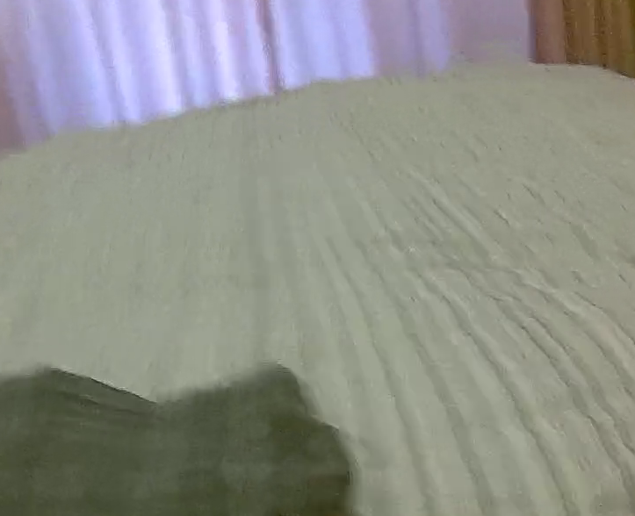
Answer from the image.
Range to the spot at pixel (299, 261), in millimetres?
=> 511 millimetres
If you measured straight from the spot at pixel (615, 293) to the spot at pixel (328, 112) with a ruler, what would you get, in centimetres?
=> 74.8 centimetres
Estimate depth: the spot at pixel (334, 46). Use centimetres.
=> 188.7 centimetres
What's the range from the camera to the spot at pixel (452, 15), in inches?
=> 72.1 inches
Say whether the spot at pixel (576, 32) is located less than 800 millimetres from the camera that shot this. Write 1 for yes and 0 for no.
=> 0
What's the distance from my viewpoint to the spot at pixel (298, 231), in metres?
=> 0.579 metres
